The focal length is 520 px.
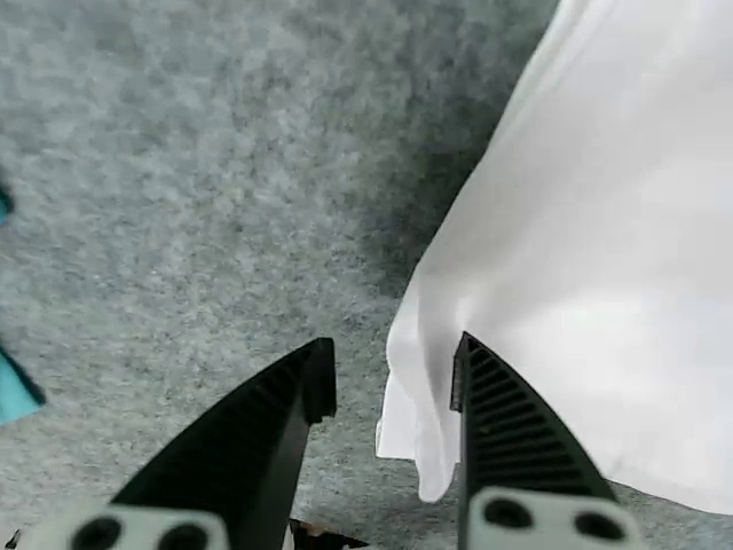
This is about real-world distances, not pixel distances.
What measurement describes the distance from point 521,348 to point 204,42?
0.370 feet

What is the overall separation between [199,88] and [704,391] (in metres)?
0.168

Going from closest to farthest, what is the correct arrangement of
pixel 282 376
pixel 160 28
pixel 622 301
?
pixel 160 28, pixel 282 376, pixel 622 301

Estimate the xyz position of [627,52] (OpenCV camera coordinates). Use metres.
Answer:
(0.048, -0.038, 0.091)

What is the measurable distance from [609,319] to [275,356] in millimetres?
94

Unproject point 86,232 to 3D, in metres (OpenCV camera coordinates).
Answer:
(-0.062, -0.009, 0.122)

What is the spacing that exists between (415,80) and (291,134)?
0.026 m

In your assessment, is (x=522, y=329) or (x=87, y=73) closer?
(x=87, y=73)

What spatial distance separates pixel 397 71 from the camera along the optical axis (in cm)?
9.5

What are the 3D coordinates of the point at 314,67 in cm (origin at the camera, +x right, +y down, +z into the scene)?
(-0.7, -3.7, 9.5)

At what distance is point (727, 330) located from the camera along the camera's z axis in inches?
5.58

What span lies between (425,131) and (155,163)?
56mm

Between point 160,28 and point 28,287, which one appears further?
point 28,287

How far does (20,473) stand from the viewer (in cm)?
21.5

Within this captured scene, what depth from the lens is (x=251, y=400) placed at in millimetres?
105

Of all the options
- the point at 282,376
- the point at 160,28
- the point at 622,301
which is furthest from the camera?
the point at 622,301

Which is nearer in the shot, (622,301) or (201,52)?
(201,52)

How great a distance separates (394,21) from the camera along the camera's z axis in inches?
3.52

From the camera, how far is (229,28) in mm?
90

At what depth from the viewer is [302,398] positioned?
4.47 inches

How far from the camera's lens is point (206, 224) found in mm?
120

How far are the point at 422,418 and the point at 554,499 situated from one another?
98mm

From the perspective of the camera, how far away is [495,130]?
0.338 feet
